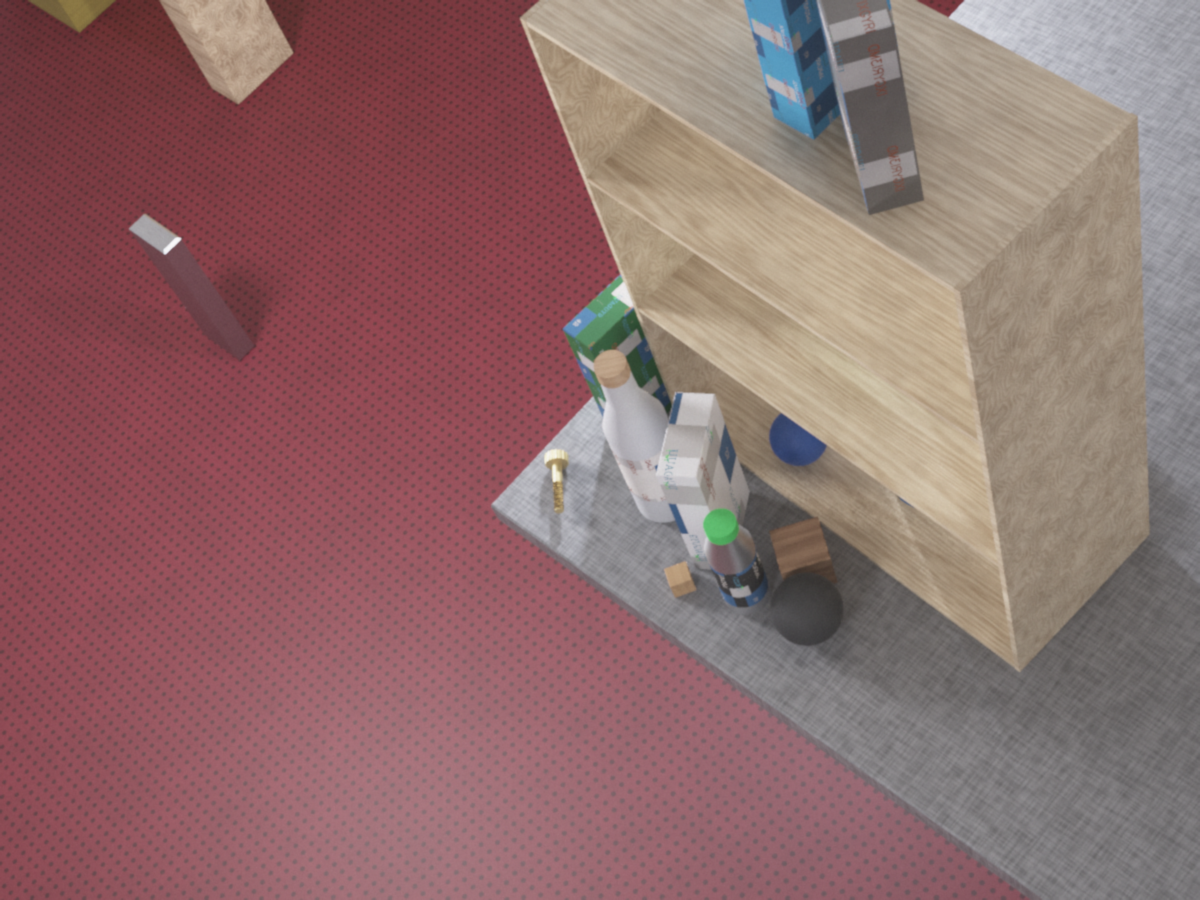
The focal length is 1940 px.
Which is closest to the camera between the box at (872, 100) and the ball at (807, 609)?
box
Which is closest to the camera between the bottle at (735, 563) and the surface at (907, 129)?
surface at (907, 129)
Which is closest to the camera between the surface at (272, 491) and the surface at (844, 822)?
surface at (844, 822)
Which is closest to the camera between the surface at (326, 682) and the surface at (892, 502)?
surface at (892, 502)
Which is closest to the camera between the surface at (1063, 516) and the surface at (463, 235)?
surface at (1063, 516)
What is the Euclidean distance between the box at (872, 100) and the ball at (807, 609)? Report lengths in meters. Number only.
0.6
